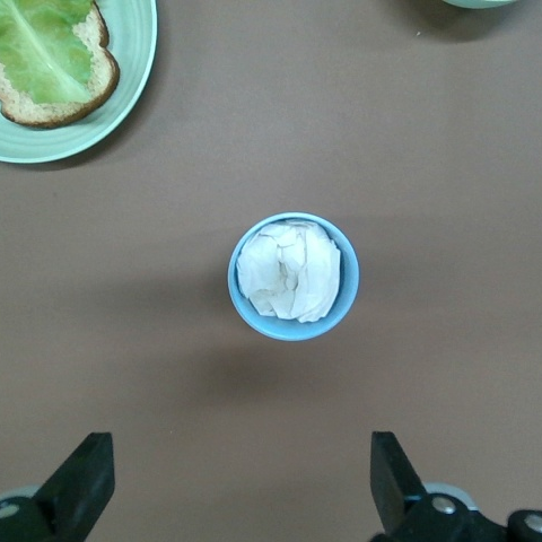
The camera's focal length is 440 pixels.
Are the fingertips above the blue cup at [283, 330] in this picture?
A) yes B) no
B) no
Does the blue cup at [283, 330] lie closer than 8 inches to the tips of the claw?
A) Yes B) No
A) Yes
